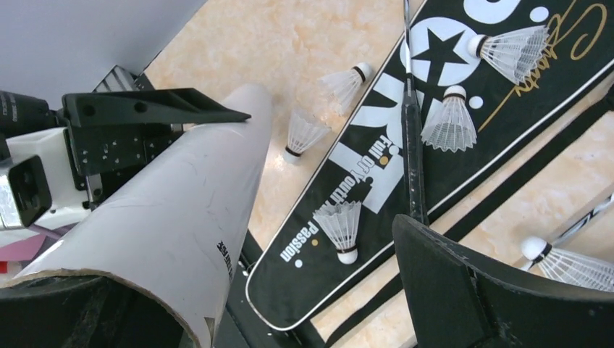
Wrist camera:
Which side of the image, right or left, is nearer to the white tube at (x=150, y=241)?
left
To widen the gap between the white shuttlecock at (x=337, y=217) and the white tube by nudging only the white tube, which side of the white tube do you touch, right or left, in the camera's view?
right
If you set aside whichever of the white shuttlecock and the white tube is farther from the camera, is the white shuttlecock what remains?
no
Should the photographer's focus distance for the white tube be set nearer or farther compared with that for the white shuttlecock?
nearer
